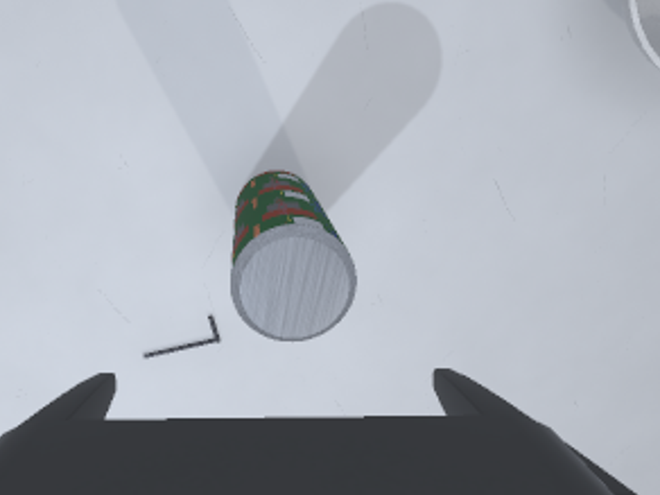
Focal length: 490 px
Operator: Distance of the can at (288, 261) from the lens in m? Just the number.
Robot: 0.197
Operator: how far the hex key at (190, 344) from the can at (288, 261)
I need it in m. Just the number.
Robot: 0.182
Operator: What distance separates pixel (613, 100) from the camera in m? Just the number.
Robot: 0.343
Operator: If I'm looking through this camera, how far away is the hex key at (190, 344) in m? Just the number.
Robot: 0.344
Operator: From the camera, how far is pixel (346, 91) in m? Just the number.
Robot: 0.312
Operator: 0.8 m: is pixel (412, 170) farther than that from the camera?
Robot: No
